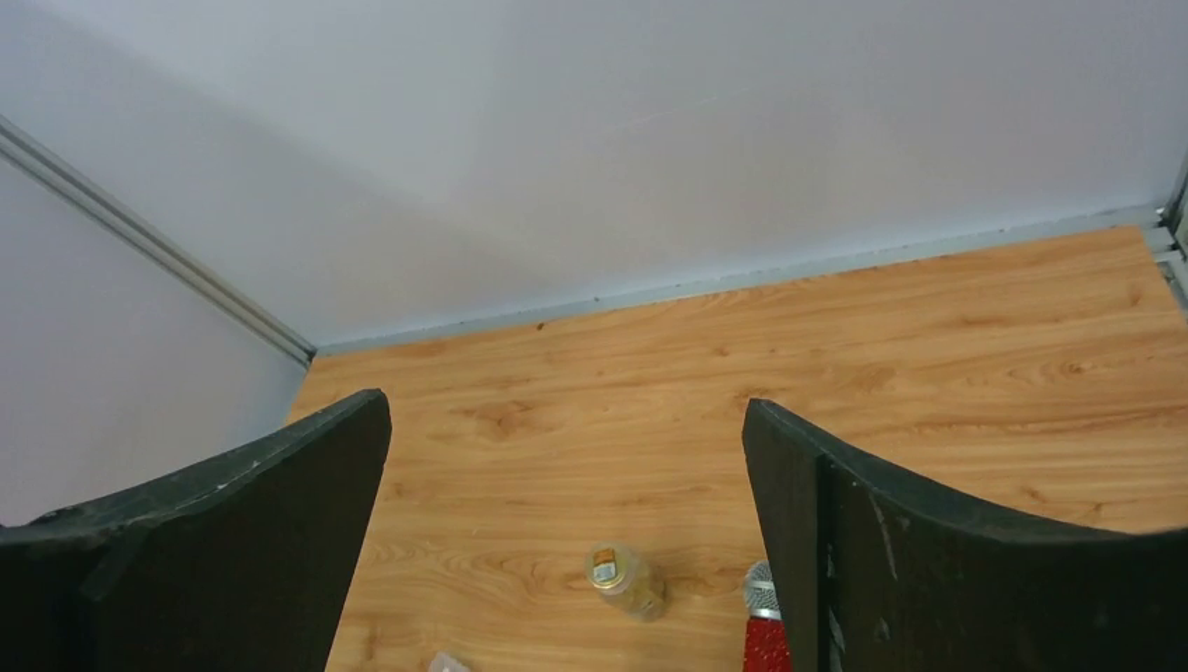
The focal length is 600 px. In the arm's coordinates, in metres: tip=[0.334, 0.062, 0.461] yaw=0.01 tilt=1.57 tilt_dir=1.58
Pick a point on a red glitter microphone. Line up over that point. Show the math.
Red glitter microphone: at (761, 601)
Spot straight below the gripper: below the picture
Error right in the picture ≈ -0.027 m
Error up in the picture ≈ 0.060 m
Picture right, in the arm's axes = (cos(yaw), sin(yaw)) = (cos(0.01), sin(0.01)) = (1.000, 0.010)
Picture up, in the arm's axes = (-sin(yaw), cos(yaw)) = (-0.010, 1.000)
Move = error right × picture right + error up × picture up = -0.027 × (1.000, 0.010) + 0.060 × (-0.010, 1.000) = (-0.028, 0.060) m
Target = tip + move = (0.334, 0.062) + (-0.028, 0.060) = (0.306, 0.122) m
Distance to move = √((-0.028)² + 0.060²) = 0.066 m
Lined up before moving (within 0.02 m)? 0.066 ≥ 0.02, so no
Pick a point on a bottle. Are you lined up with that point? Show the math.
Bottle: at (629, 581)
Spot straight below the gripper: below the picture
Error right in the picture ≈ -0.122 m
Error up in the picture ≈ 0.076 m
Picture right, in the arm's axes = (cos(yaw), sin(yaw)) = (cos(0.01), sin(0.01)) = (1.000, 0.010)
Picture up, in the arm's axes = (-sin(yaw), cos(yaw)) = (-0.010, 1.000)
Move = error right × picture right + error up × picture up = -0.122 × (1.000, 0.010) + 0.076 × (-0.010, 1.000) = (-0.123, 0.075) m
Target = tip + move = (0.334, 0.062) + (-0.123, 0.075) = (0.211, 0.137) m
Distance to move = √((-0.123)² + 0.075²) = 0.144 m
Lined up (within 0.02 m)? 0.144 ≥ 0.02, so no
